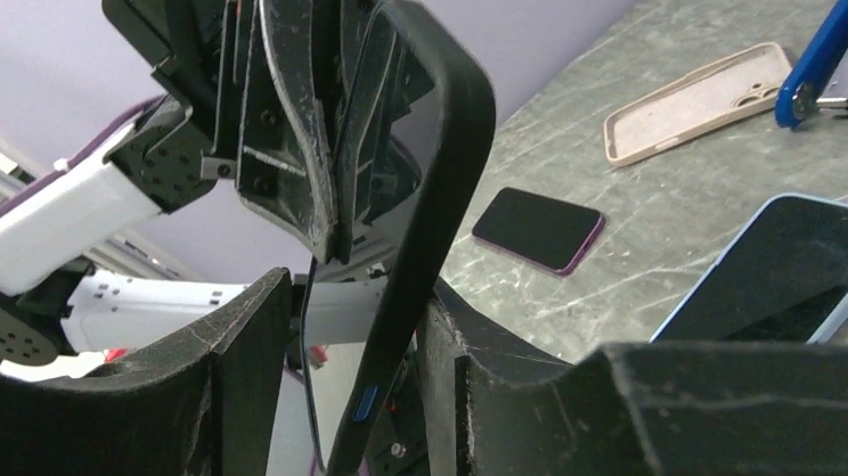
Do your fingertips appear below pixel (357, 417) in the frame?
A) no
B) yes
A
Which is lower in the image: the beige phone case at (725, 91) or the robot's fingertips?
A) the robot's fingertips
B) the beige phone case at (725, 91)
A
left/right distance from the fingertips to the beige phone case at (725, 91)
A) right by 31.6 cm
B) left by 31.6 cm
A
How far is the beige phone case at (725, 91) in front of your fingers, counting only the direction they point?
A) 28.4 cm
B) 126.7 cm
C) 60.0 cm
A
